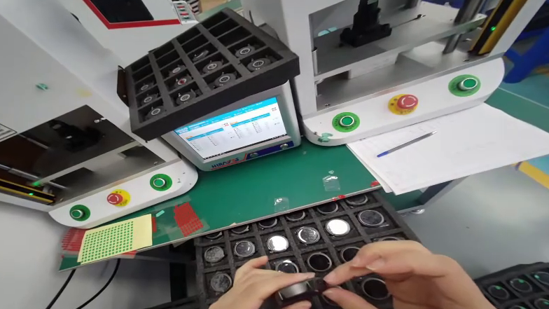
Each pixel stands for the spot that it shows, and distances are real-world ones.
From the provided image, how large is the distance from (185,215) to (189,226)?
42mm

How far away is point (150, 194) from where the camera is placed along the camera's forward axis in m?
0.524

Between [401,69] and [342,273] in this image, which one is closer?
[342,273]

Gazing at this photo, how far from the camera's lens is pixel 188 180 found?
545 mm

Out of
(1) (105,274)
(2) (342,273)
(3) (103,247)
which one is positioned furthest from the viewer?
(1) (105,274)

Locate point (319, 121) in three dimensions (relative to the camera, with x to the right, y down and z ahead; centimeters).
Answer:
(9.5, -9.4, 55.3)

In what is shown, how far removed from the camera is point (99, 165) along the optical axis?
0.578 m

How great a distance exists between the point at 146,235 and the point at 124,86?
0.469m

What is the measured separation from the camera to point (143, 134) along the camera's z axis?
378 millimetres

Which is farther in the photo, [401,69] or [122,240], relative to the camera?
[401,69]

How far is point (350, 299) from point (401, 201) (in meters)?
0.929

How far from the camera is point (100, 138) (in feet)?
1.762

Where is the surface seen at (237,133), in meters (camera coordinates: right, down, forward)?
(-0.085, -0.059, 0.499)

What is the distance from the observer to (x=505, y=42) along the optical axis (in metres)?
0.521

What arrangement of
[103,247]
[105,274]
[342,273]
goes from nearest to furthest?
1. [342,273]
2. [103,247]
3. [105,274]

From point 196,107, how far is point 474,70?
56.6cm

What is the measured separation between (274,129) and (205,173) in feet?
0.830

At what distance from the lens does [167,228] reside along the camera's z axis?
0.488 meters

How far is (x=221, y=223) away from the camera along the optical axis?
0.479m

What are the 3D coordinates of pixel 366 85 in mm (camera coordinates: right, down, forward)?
(199, -199, 584)

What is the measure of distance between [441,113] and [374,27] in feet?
0.907

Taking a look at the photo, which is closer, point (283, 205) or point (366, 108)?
point (283, 205)

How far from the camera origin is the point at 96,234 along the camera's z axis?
1.682 feet
